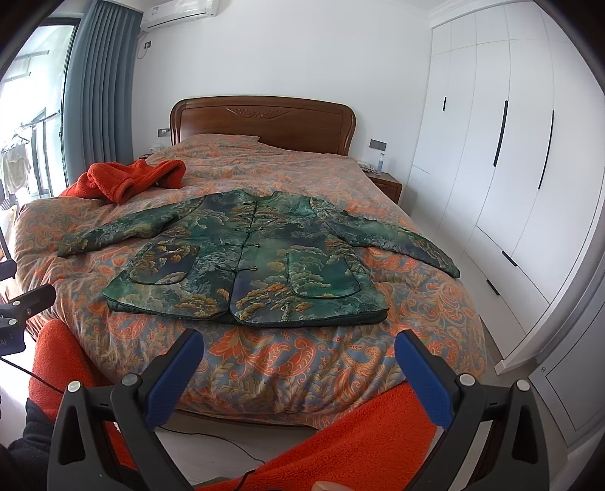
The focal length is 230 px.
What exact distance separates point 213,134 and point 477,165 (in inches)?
82.18

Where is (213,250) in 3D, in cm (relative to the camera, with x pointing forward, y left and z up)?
(49.9, 19.6, 2.6)

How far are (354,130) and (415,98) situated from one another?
0.778 meters

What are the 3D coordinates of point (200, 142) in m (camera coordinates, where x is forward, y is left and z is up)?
(1.564, 0.795, 0.949)

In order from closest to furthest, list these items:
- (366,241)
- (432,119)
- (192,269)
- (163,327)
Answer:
(163,327) < (192,269) < (366,241) < (432,119)

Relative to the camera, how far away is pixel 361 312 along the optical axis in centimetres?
37.5

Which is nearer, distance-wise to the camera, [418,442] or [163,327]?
[418,442]

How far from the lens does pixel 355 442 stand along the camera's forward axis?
0.243m

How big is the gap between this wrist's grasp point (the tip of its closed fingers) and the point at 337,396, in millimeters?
255

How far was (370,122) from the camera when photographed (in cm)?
194.8

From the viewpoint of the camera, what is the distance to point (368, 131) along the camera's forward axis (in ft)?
6.579

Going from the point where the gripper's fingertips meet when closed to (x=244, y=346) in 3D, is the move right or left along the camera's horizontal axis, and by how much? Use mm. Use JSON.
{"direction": "left", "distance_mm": 90}

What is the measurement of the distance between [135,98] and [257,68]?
1.416m

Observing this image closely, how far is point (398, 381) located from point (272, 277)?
0.295m

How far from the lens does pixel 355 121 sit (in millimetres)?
1908

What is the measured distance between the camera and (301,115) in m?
1.831

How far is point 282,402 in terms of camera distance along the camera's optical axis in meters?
0.318

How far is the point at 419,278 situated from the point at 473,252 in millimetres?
1179

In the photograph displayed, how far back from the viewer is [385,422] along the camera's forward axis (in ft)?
0.873

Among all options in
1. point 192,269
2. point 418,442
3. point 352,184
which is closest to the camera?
point 418,442

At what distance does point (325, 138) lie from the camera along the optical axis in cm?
197.4

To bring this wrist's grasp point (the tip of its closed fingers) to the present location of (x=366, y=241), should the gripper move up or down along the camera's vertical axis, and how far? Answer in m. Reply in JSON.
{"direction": "up", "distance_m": 0.093}

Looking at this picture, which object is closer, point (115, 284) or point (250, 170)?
point (115, 284)

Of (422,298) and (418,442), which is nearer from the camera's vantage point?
(418,442)

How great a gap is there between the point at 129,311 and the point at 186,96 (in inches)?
93.46

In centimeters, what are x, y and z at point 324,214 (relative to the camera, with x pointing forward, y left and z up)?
(71.0, -7.5, 14.5)

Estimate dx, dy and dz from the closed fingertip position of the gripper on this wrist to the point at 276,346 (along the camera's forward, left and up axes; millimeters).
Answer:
(218, 39, -97)
